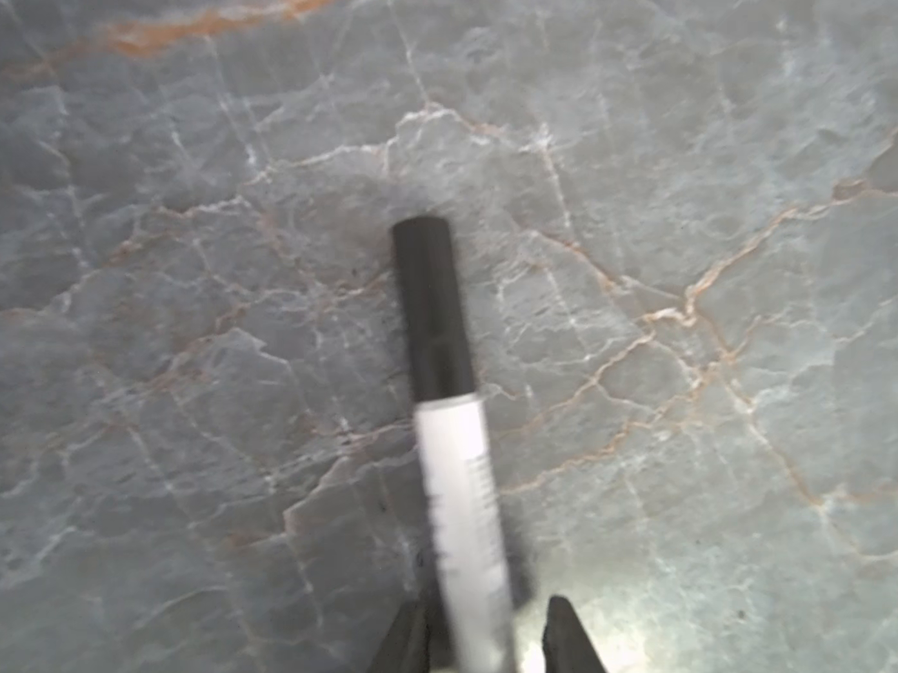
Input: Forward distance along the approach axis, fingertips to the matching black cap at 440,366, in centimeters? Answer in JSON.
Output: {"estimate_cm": 2}
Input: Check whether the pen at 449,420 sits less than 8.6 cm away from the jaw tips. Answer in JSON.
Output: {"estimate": true}
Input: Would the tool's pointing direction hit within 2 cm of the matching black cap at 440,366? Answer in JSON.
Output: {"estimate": false}
